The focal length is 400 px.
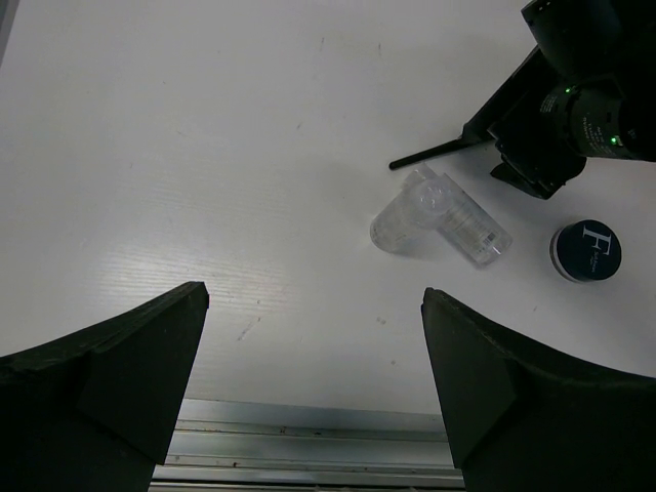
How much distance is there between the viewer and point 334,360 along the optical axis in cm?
37.1

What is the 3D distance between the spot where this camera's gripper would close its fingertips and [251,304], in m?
0.233

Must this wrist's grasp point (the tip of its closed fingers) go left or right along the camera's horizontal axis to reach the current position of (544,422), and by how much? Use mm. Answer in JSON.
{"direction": "right", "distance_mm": 44}

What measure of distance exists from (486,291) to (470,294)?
0.017 m

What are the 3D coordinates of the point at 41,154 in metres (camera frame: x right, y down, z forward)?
(-0.267, -0.089, 0.371)

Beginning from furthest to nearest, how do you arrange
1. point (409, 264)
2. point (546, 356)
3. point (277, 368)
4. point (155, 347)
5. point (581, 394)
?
1. point (409, 264)
2. point (277, 368)
3. point (155, 347)
4. point (546, 356)
5. point (581, 394)

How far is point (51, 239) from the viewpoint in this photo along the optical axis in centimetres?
35.8

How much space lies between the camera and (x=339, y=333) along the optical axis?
37.7 centimetres

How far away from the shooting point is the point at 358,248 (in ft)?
1.295

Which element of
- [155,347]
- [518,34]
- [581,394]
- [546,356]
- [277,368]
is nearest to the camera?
[581,394]

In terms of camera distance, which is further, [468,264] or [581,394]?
[468,264]

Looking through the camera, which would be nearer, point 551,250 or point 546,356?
point 546,356

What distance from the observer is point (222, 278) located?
0.372 metres

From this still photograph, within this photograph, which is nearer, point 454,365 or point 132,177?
point 454,365

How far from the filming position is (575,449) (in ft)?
0.206

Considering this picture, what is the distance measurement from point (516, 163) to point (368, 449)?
288 millimetres

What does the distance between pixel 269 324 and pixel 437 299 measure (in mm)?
259

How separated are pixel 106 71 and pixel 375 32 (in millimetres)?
285

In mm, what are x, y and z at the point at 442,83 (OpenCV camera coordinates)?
(126, -184, 443)

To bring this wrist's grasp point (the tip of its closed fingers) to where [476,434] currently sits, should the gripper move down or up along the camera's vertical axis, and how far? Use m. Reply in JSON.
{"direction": "down", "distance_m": 0.029}

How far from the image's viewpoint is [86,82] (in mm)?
390

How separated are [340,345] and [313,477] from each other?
0.121 m

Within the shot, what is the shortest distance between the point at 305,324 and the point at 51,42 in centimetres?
37.3

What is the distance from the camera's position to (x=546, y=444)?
0.069 m

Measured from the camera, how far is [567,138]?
11.15 inches

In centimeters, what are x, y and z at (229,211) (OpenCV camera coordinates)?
(-9.4, -3.6, 38.4)

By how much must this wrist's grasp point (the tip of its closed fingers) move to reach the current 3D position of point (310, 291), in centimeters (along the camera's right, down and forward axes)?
(-1.1, 2.3, 23.1)
